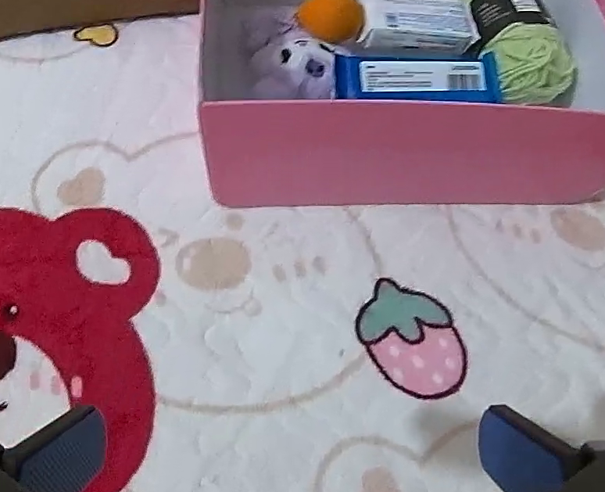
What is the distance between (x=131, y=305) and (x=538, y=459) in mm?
289

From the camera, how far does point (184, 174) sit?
0.395 meters

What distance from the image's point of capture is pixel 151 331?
345mm

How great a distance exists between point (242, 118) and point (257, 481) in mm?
197

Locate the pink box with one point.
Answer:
(404,168)

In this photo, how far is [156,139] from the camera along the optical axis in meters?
0.405

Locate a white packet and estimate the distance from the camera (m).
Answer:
[412,22], 0.396 m

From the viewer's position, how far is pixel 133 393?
0.325m

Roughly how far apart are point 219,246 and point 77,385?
0.126 m

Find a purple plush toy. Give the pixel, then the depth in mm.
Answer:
(290, 62), 392 mm

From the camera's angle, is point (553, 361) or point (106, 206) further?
point (106, 206)

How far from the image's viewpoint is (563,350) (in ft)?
1.144

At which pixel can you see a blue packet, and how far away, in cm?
(417,79), 39.1 cm

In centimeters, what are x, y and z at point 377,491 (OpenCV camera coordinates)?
(4.3, 13.7, 30.6)

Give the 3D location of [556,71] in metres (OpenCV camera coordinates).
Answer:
(0.184, -0.128, 0.384)

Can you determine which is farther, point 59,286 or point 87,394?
point 59,286

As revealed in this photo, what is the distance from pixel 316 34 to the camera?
40.3 centimetres

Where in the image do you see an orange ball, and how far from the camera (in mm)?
(331, 18), 393 mm

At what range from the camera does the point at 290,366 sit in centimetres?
34.0

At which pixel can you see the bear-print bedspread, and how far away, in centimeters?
(282, 294), 36.1 centimeters

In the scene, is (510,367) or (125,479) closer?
(125,479)

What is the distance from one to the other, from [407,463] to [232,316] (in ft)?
0.449

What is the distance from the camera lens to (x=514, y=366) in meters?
0.343
